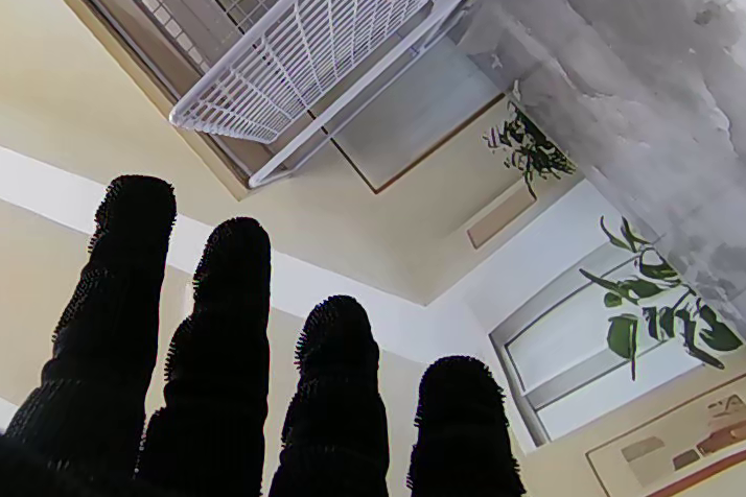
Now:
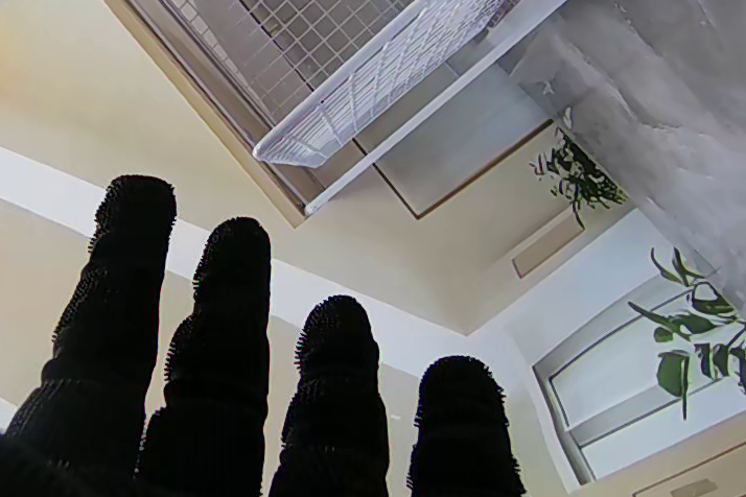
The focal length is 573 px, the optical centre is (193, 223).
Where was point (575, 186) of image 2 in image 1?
[527, 158]
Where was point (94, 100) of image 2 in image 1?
[56, 83]
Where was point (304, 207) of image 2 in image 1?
[248, 179]
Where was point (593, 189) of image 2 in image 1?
[545, 160]
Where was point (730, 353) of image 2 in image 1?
[676, 315]
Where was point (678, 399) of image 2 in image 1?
[627, 361]
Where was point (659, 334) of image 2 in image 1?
[609, 299]
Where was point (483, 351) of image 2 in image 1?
[443, 322]
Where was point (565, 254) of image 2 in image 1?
[519, 224]
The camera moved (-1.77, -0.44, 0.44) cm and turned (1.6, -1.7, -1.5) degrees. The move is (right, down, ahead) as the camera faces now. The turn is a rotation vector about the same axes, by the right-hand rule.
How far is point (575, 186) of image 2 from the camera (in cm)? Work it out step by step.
Match in image 1: (527, 158)
Lens distortion: small
Corrected for the turn = (527, 158) rotated by (-1.6, 1.7, 1.5) degrees = (551, 182)
Shift in x = 551 - 575 = -24 px
Pixels from centre = 551 - 193 = 358 px
Depth = (focal length * move right - pixels from centre * move ahead) / shift = (573 * (-1.77) - 358 * 0.44) / (-24) = (-1014.21 - 157.52) / (-24) = -1171.73 / (-24) = 48.8 cm
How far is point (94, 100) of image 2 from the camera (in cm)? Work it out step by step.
Match in image 1: (56, 83)
Lens distortion: small
Corrected for the turn = (56, 83) rotated by (-1.6, 1.7, 1.5) degrees = (78, 97)
Shift in x = 78 - 94 = -16 px
Pixels from centre = 78 - 193 = -115 px
Depth = (focal length * move right - pixels from centre * move ahead) / shift = (573 * (-1.77) - (-115) * 0.44) / (-16) = (-1014.21 - (-50.6)) / (-16) = -963.61 / (-16) = 60.2 cm
